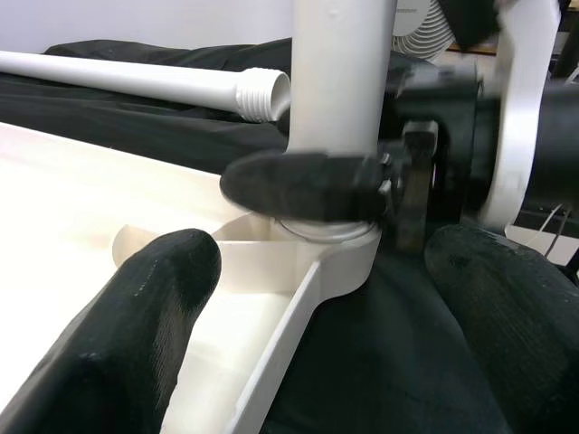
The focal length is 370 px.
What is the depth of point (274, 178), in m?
0.13
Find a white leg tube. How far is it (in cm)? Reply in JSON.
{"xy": [342, 36], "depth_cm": 12.1}
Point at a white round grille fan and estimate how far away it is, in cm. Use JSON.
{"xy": [409, 41], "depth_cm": 55.8}
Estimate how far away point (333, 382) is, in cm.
15.4
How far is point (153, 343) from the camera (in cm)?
6.1
